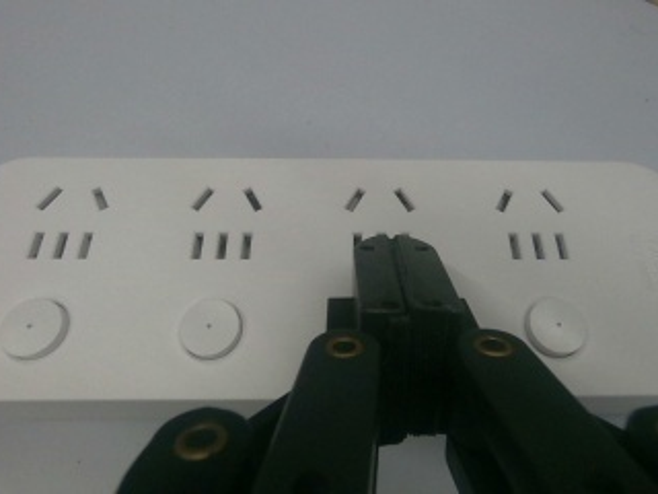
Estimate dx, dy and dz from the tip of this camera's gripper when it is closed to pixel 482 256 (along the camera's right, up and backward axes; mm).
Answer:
(28, 6, -1)

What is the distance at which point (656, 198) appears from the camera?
12.2 centimetres

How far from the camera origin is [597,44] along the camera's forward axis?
0.191 m

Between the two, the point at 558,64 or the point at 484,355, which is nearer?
the point at 484,355

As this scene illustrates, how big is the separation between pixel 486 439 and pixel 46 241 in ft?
0.371

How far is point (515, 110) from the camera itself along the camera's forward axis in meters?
0.175

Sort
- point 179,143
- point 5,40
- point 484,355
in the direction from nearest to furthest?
point 484,355 < point 179,143 < point 5,40

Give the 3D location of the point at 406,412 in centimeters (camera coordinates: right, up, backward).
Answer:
(1.4, -2.9, -7.9)

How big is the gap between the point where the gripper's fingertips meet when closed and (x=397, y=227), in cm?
1.6

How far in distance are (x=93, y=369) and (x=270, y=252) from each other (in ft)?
0.159

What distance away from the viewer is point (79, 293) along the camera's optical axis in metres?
0.110

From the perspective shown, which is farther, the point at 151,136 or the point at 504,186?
the point at 151,136

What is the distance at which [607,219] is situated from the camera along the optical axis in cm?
11.9

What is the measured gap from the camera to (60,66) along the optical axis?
18.5 cm

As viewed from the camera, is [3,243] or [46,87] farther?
[46,87]

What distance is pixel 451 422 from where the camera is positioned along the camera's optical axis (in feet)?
0.249

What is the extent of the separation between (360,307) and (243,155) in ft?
0.347

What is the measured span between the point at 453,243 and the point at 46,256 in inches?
4.10

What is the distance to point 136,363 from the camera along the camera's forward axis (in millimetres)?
103

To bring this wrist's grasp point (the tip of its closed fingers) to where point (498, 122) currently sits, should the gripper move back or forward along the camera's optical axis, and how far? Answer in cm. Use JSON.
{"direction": "forward", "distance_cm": 6.0}

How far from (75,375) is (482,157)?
0.145 meters

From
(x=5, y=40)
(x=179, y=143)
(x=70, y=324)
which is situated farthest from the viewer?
(x=5, y=40)

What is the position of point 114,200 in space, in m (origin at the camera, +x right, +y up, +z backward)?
(-0.058, 0.012, -0.121)

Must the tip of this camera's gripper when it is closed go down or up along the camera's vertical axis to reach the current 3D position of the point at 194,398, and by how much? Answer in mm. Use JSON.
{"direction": "down", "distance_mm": 25}

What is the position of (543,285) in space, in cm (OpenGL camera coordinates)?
(5.4, -1.0, -11.0)

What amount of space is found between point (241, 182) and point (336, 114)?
0.065 meters

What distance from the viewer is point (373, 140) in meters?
0.168
